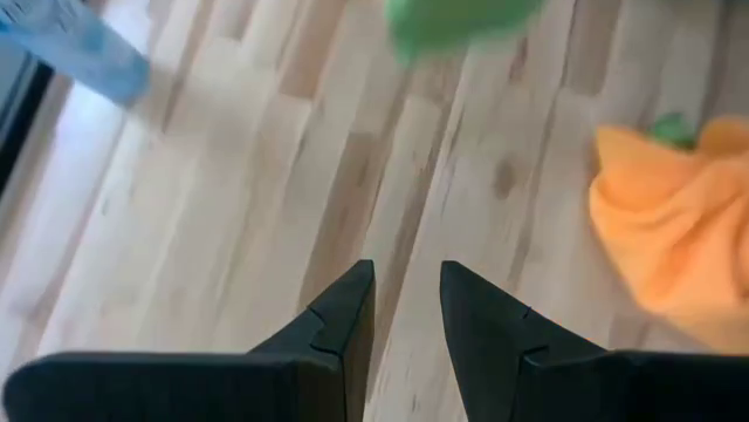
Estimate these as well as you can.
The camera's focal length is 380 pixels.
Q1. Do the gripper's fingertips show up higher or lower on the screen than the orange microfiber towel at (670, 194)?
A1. In the picture, the gripper's fingertips appear lower than the orange microfiber towel at (670, 194).

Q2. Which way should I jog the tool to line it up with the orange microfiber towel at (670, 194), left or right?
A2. Going by the photo, right.

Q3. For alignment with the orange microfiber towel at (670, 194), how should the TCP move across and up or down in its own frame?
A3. It's 8 inches right and 1 inch down in the gripper's frame.

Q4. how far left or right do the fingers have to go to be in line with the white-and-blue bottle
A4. From here, 10 inches left.

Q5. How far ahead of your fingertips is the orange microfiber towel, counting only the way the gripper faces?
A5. About 7 inches, forward only.

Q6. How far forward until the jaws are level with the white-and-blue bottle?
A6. Roughly 9 inches.

